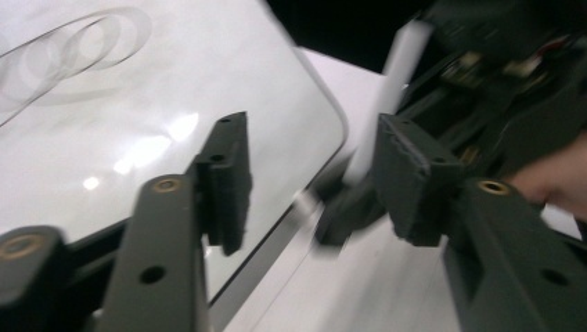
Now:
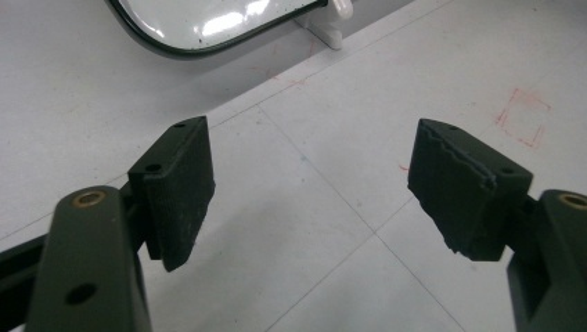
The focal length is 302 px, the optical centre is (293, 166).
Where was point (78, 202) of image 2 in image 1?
on the gripper
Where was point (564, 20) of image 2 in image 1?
[406, 256]
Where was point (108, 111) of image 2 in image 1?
out of view
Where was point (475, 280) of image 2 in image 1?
out of view
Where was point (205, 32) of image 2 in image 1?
out of view
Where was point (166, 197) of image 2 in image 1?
on the gripper
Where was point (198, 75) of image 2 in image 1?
out of view
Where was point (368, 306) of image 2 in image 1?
out of view
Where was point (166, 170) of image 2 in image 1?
on the gripper
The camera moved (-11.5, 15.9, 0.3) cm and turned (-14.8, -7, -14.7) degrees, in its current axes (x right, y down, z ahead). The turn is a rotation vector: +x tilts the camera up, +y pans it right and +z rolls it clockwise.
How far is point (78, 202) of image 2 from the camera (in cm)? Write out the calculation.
In image 1: it moves with the camera, so can't triangulate
Depth ≈ 7.0 cm
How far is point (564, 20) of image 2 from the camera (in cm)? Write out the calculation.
In image 1: (406, 256)
Lens distortion: small
With the camera's turn undone = (406, 256) rotated by (14.8, 7, 14.7) degrees = (425, 208)
Shift in y = 208 − 20 = 188 px
Pixels from centre = 208 − 166 = 42 px
Depth = (focal length × move down − pixels from centre × move ahead) ÷ shift = (302 × 15.9 − 42 × 0.3) ÷ 188 = (4801.8 − 12.6) ÷ 188 = 4789.2 ÷ 188 = 25.5 cm
